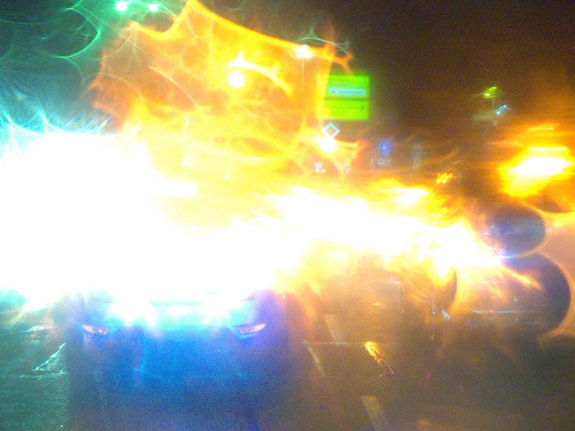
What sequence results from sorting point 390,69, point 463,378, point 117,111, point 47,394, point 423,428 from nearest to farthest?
point 423,428 → point 47,394 → point 463,378 → point 117,111 → point 390,69

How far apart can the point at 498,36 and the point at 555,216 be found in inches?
1749

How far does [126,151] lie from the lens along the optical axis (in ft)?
96.0

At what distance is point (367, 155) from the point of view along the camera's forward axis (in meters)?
55.6

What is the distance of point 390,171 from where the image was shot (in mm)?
51747

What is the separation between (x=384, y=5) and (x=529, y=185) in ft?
148

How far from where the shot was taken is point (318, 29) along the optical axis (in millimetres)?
55243

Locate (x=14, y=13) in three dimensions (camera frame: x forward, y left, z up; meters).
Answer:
(20.53, 4.38, 3.22)

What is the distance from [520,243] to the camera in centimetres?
1081

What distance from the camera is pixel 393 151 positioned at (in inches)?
2034

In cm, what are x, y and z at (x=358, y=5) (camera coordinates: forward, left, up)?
(5504, -304, 893)

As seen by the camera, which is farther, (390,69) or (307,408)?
(390,69)

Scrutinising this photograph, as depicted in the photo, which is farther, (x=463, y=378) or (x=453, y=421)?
(x=463, y=378)

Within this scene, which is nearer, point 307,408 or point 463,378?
point 307,408

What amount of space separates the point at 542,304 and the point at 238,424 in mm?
3090

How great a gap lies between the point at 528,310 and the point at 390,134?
41.2 meters

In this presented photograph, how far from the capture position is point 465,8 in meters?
54.7

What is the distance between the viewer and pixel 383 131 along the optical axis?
5556cm

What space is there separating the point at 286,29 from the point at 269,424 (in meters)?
46.6

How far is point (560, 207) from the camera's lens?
10746 mm

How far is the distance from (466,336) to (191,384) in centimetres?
255

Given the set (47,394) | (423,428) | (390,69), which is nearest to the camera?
(423,428)

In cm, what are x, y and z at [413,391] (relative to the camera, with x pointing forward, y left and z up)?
(969, -94, -131)
